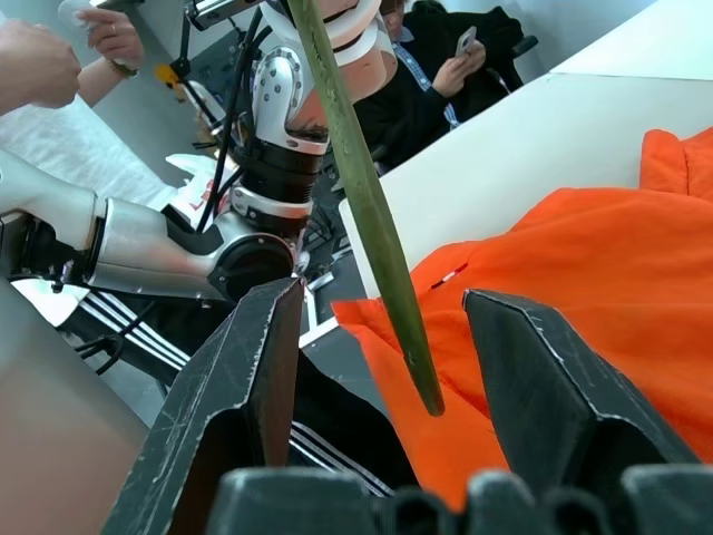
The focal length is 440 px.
<question>What's the range from the camera to the shorts located at (580, 256)?</question>
<answer>12.0 in</answer>
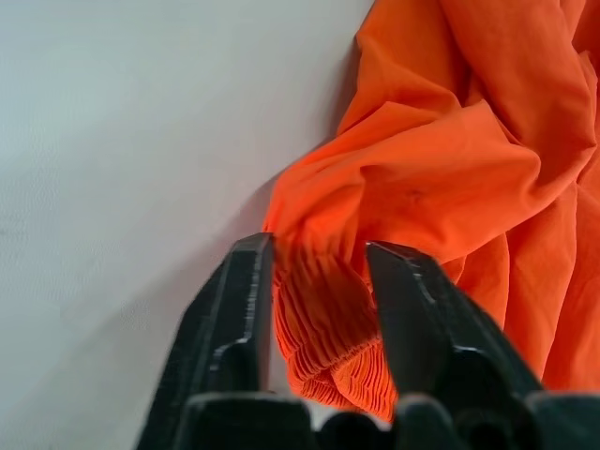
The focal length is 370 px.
<question>What's the range from the camera to point (112, 248)?</question>
<answer>4.5 in</answer>
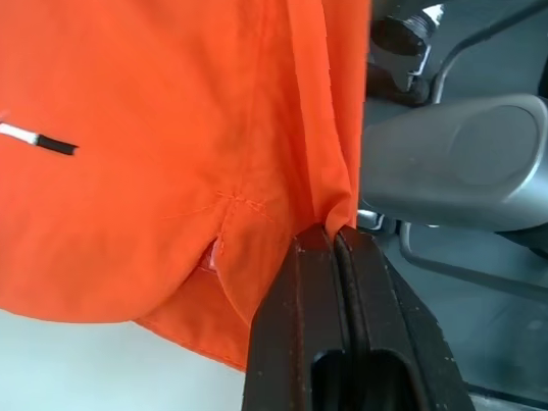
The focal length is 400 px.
<question>What's the range from the camera to point (404, 368)?</question>
<answer>2.3 in</answer>
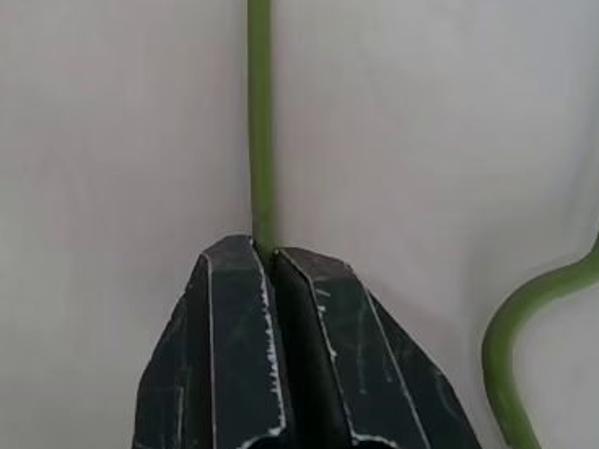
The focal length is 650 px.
<question>What's the range from the camera to point (557, 358)?</question>
<answer>4.1 in</answer>
